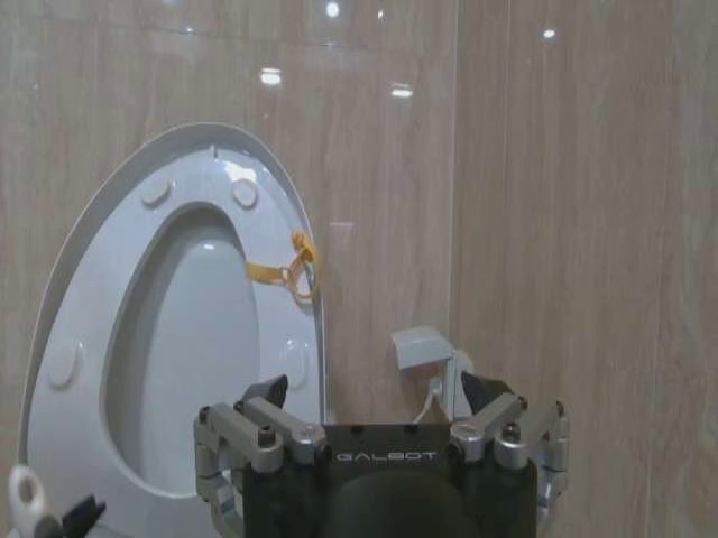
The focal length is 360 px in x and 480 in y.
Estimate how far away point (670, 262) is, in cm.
29.4
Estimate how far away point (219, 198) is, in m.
0.543
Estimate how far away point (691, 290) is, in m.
0.276
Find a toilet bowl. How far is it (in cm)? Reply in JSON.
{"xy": [155, 330], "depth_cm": 53.8}
